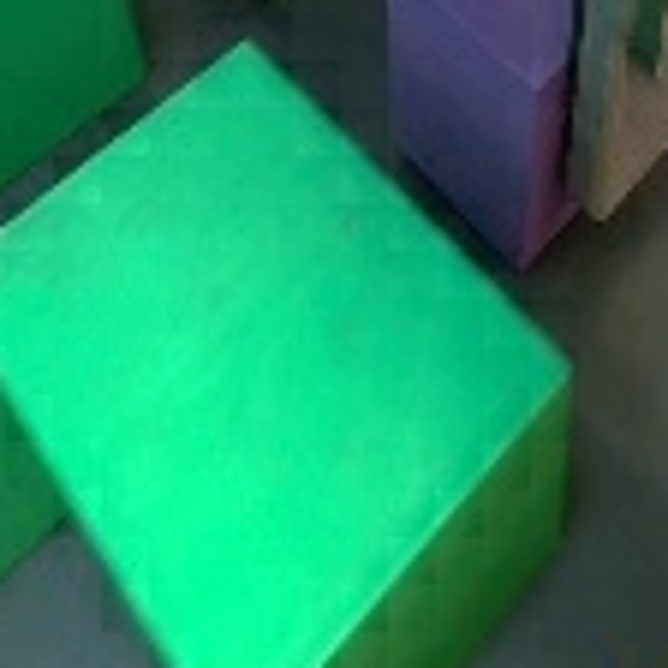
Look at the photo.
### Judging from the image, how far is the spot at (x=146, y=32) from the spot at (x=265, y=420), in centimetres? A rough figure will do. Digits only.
10

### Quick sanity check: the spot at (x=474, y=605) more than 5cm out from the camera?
Yes.

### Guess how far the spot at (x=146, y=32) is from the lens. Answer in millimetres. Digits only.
182

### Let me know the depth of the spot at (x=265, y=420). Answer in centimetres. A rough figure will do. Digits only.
10

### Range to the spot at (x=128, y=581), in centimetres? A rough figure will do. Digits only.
9

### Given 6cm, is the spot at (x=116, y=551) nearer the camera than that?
No.

